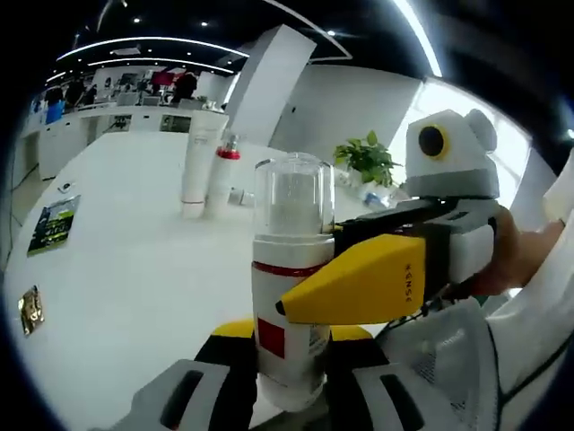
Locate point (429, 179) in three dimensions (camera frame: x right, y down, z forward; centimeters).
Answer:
(9.5, -3.9, 10.4)

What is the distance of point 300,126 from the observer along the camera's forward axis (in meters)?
2.963

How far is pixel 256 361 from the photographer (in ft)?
0.256

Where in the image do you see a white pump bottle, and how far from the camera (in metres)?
[289,363], 0.070 metres

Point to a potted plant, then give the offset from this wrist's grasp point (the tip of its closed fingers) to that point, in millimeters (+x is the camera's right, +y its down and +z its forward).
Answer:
(369, 162), offset (413, -438, 788)

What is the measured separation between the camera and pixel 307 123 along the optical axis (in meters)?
2.855

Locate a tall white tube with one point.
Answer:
(199, 162)

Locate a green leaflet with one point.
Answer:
(52,225)

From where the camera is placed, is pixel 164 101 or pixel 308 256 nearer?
pixel 308 256

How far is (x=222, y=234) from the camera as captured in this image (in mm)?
315

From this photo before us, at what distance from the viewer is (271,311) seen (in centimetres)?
6.8

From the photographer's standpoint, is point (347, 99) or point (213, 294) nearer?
point (213, 294)

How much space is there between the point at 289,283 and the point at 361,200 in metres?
0.981

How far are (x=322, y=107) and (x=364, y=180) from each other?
2494 mm

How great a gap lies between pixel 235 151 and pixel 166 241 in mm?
184

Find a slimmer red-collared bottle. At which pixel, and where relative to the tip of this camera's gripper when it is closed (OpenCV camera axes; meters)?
[222,175], offset (-0.116, -0.148, 0.165)

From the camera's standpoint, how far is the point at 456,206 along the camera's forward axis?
8.7 cm

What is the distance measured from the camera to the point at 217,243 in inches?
11.52

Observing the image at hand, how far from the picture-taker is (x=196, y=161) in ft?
0.816

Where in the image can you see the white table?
[117, 269]

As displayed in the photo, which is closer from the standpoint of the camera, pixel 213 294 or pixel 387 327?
pixel 213 294

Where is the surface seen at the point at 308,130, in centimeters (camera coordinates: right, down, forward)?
(23.9, -174.7, 286.2)

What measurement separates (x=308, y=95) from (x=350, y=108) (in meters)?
0.972
